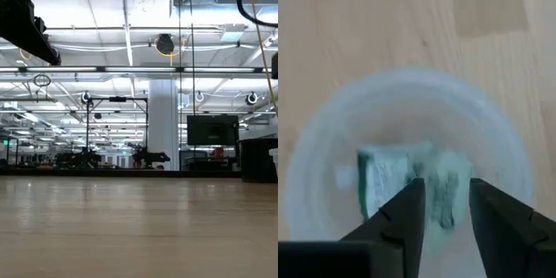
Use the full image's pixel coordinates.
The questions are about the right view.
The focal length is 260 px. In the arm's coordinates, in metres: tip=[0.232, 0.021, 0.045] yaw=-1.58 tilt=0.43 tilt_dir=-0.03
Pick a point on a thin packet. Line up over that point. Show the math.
Thin packet: pixel (440, 199)
Going straight down, the gripper lands at: (438, 180)
Error right in the picture ≈ 0.001 m
Error up in the picture ≈ -0.011 m
Picture right, in the arm's axes = (cos(yaw), sin(yaw)) = (cos(-1.58), sin(-1.58)) = (-0.009, -1.000)
Picture up, in the arm's axes = (-sin(yaw), cos(yaw)) = (1.000, -0.009)
Move = error right × picture right + error up × picture up = 0.001 × (-0.009, -1.000) + (-0.011) × (1.000, -0.009) = (-0.011, -0.001) m
Goal = tip + move = (0.232, 0.021) + (-0.011, -0.001) = (0.221, 0.020) m
Distance to move = √((-0.011)² + (-0.001)²) = 0.011 m
Lined up before moving (within 0.02 m)? 0.011 < 0.02, so yes
